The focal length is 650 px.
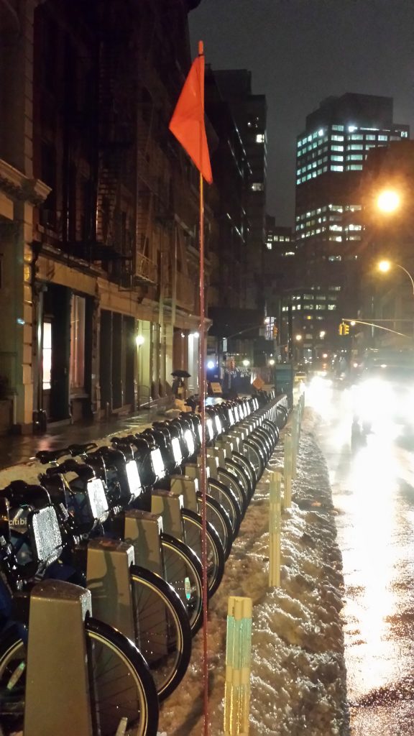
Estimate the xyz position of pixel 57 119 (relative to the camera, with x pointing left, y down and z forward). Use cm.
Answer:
(416, -690, 1811)

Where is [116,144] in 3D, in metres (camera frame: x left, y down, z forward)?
(2.69, -6.68, 19.44)

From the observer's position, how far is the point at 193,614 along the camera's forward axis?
4.55 metres

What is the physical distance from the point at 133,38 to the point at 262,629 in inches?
866

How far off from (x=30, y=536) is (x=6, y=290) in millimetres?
12956

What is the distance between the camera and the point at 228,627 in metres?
3.07

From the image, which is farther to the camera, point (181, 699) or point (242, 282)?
point (242, 282)

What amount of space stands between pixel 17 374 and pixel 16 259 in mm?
2758

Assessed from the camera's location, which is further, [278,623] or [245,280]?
[245,280]

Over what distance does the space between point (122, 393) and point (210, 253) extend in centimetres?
2774

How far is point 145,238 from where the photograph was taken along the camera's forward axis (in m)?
25.1

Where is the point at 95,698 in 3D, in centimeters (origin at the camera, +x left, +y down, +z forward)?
(51, 151, 298)

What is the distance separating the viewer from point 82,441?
14523 mm

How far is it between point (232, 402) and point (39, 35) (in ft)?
36.4

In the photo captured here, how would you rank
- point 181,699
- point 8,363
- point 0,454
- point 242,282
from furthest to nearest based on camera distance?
point 242,282
point 8,363
point 0,454
point 181,699

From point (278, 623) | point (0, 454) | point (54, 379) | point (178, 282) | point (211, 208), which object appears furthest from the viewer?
point (211, 208)

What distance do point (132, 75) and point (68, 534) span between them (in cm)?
2140

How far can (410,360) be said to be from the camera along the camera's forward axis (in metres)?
20.4

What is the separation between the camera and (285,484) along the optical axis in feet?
28.3

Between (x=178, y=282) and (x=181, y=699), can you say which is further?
(x=178, y=282)

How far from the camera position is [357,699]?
13.7 feet

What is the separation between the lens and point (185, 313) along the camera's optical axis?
3609cm

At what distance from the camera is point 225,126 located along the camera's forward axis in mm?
56250
